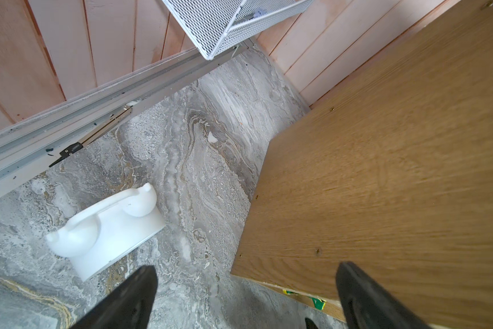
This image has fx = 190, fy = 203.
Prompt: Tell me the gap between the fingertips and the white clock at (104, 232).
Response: 0.144 meters

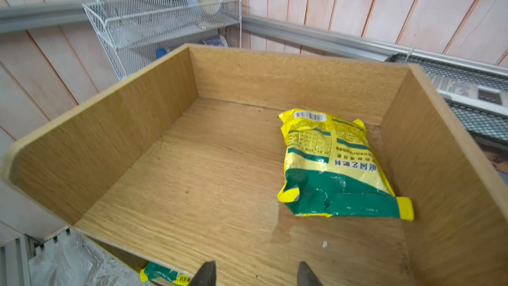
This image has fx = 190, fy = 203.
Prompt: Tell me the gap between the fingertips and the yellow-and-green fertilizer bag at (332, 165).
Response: 0.125 meters

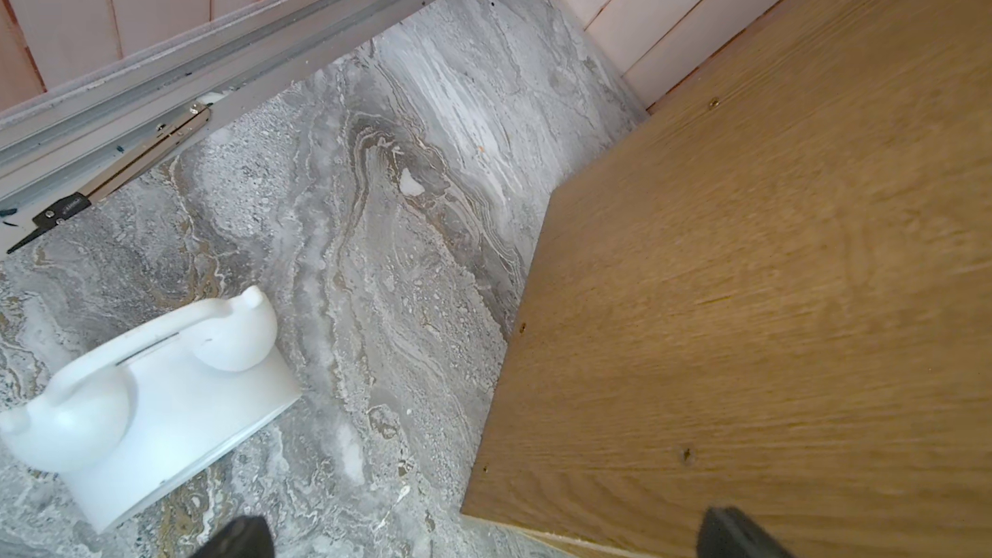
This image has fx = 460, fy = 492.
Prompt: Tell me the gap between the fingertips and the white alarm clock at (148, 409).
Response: 0.133 meters

